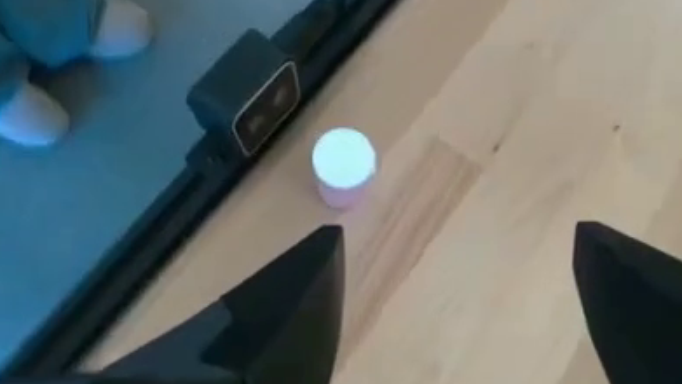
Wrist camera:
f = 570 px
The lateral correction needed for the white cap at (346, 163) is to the left.
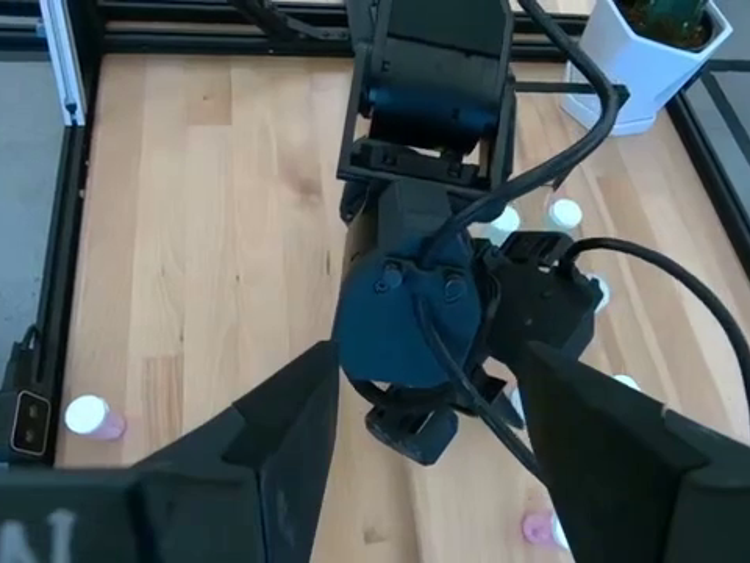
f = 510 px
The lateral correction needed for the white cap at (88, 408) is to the left.
